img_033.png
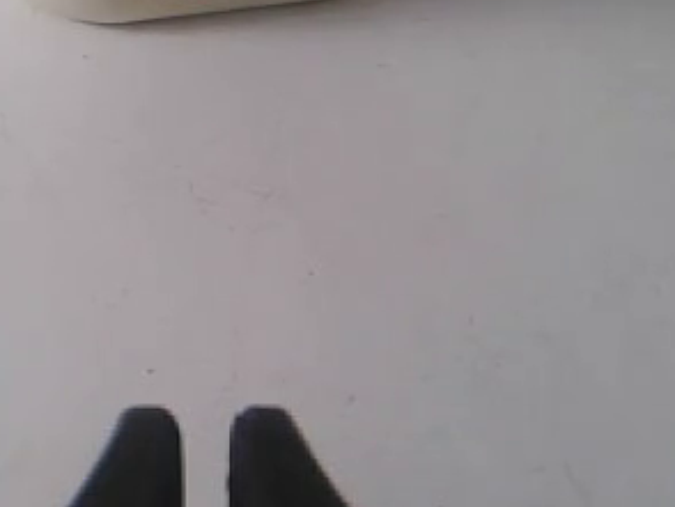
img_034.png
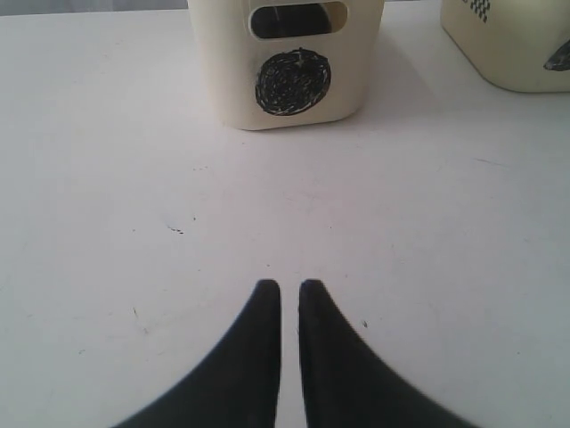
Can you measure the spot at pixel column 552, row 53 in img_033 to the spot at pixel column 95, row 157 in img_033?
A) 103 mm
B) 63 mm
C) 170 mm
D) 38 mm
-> C
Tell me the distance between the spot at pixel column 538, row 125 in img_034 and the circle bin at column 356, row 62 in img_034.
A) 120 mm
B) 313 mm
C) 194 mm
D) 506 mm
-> C
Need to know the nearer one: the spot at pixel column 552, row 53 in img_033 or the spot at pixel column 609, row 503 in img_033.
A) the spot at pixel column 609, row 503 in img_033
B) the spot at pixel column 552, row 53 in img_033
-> A
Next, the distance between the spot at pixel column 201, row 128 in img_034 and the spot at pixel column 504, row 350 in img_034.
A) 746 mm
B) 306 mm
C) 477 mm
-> B
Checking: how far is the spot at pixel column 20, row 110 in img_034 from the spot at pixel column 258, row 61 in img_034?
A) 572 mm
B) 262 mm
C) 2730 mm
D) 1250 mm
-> B
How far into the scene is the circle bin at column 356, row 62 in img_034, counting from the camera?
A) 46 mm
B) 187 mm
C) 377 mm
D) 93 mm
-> C
